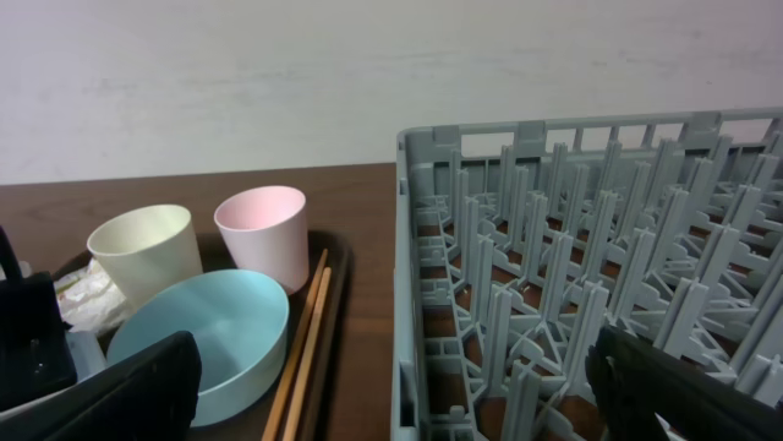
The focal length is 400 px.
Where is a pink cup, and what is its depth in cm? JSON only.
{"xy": [259, 216], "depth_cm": 37.5}
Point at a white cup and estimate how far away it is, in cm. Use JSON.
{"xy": [129, 255], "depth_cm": 29.2}
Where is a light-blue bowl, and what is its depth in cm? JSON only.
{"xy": [226, 305], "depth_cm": 33.4}
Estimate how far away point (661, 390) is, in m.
0.07
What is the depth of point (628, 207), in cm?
36.6
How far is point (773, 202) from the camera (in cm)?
40.1
